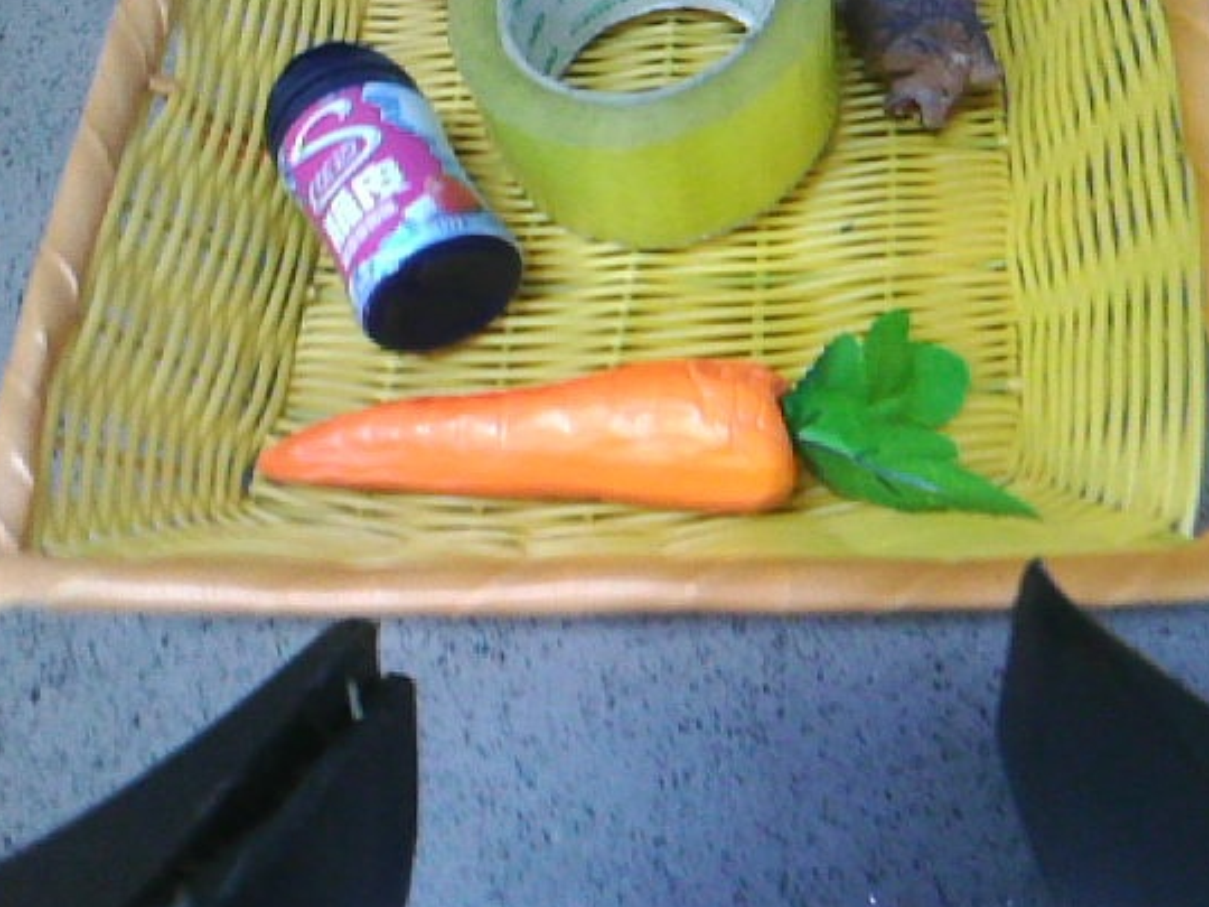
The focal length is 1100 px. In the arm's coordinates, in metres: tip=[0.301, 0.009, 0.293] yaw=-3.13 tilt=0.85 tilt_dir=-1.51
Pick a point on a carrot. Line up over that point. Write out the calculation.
Carrot: pixel (677, 431)
Where the gripper would land: (746, 853)
Offset right in the image ≈ -0.012 m
Offset up in the image ≈ 0.090 m
Image right, in the arm's axes = (cos(yaw), sin(yaw)) = (cos(-3.13), sin(-3.13)) = (-1.000, -0.012)
Image up, in the arm's axes = (-sin(yaw), cos(yaw)) = (0.012, -1.000)
Move = offset right × image right + offset up × image up = -0.012 × (-1.000, -0.012) + 0.090 × (0.012, -1.000) = (0.013, -0.090) m
New position = tip + move = (0.301, 0.009) + (0.013, -0.090) = (0.314, -0.081) m
Distance to move = √(0.013² + (-0.090)²) = 0.091 m
Lined up already (within 0.02 m)? 0.091 ≥ 0.02, so no
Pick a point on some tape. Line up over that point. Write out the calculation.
Tape: pixel (668, 166)
Where the gripper would land: (746, 853)
Offset right in the image ≈ -0.013 m
Offset up in the image ≈ 0.167 m
Image right, in the arm's axes = (cos(yaw), sin(yaw)) = (cos(-3.13), sin(-3.13)) = (-1.000, -0.012)
Image up, in the arm's axes = (-sin(yaw), cos(yaw)) = (0.012, -1.000)
Move = offset right × image right + offset up × image up = -0.013 × (-1.000, -0.012) + 0.167 × (0.012, -1.000) = (0.015, -0.167) m
New position = tip + move = (0.301, 0.009) + (0.015, -0.167) = (0.316, -0.158) m
Distance to move = √(0.015² + (-0.167)²) = 0.168 m
Lined up already (within 0.02 m)? 0.168 ≥ 0.02, so no
